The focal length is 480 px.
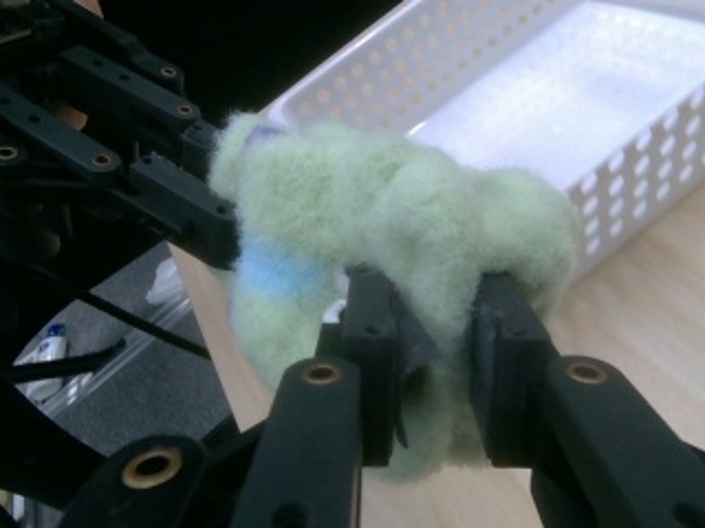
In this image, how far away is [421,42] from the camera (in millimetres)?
345

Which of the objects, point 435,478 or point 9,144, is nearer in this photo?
point 9,144

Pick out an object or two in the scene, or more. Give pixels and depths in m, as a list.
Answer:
- cloth (399, 221): 0.086 m

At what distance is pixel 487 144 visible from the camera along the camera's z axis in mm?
334

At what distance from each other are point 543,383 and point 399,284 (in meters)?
0.031

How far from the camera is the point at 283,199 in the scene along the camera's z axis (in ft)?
0.316

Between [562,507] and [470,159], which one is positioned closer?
[562,507]

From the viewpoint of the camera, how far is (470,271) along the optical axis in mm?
85

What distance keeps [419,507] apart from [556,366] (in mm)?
178

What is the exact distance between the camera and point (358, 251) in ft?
0.310

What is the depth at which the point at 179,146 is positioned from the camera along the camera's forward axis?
175 millimetres

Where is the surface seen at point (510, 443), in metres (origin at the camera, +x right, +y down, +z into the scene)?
(0.025, 0.029, 0.075)

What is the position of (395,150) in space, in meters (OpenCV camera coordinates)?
(0.008, -0.022, 0.092)

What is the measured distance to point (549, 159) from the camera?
0.301 metres

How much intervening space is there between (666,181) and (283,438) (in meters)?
0.236

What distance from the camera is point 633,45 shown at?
0.324m

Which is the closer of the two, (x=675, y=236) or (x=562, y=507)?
(x=562, y=507)
